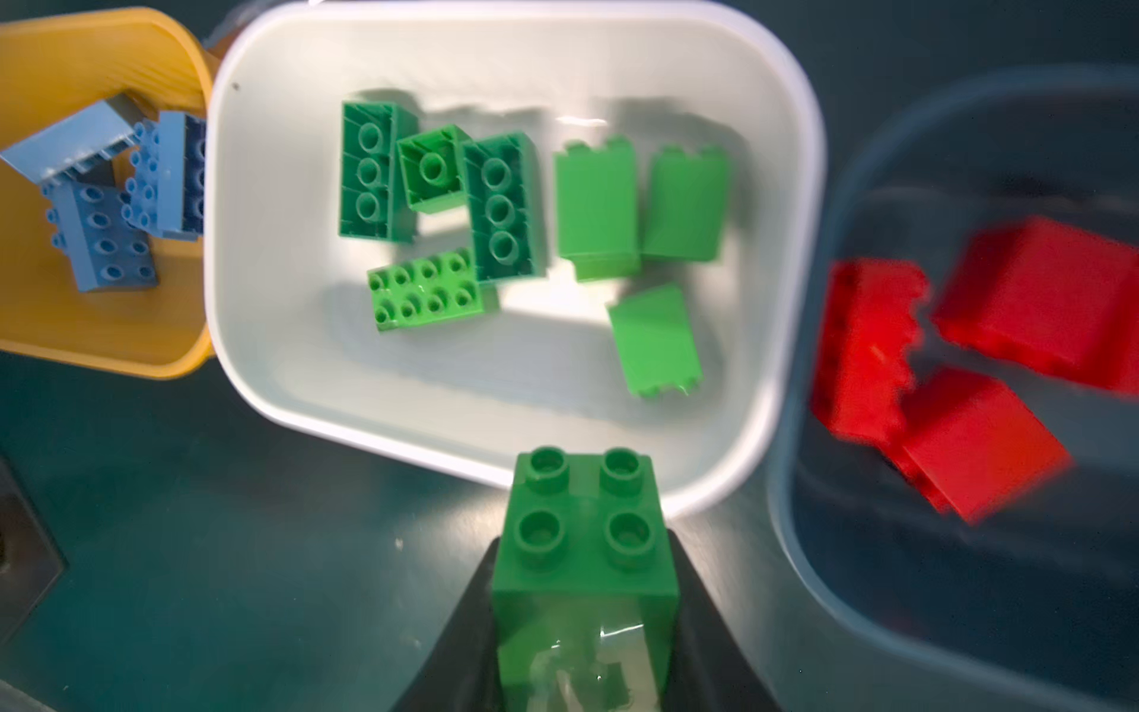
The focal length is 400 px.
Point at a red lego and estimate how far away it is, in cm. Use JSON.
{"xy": [974, 451], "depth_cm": 14.5}
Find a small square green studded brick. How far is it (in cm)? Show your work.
Location: (654, 339)
Edge pixels: (618, 354), (692, 335)
Apparent size = √((692 - 618)² + (354 - 335)²) = 76 px
True size ≈ 3.1 cm
Distance = focal length × true size / apparent size = 400 × 3.1 / 76 = 16.3 cm
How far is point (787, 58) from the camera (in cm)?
12.0
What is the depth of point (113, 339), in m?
0.236
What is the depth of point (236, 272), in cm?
18.8
